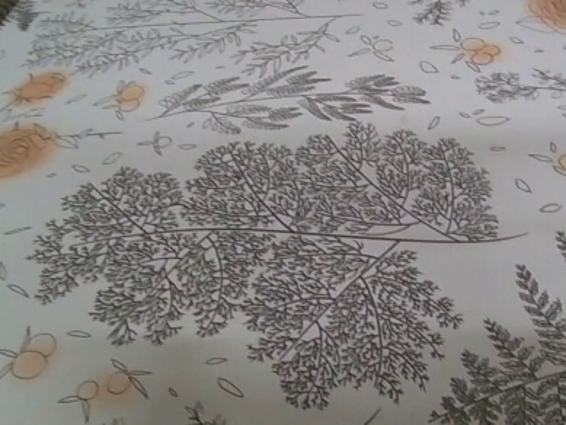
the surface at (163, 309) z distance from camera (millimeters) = 178
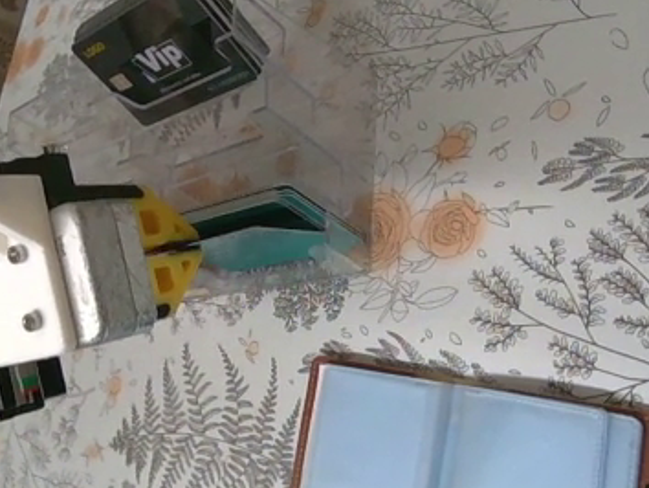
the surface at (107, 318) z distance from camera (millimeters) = 196
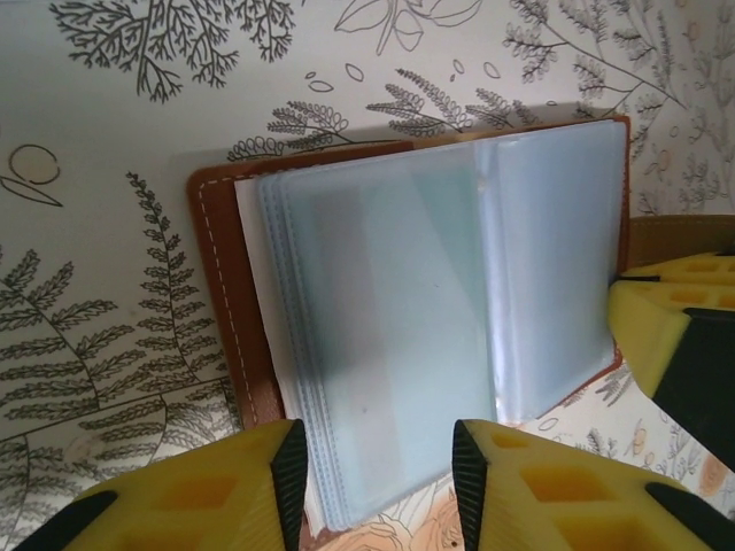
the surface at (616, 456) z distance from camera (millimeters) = 210
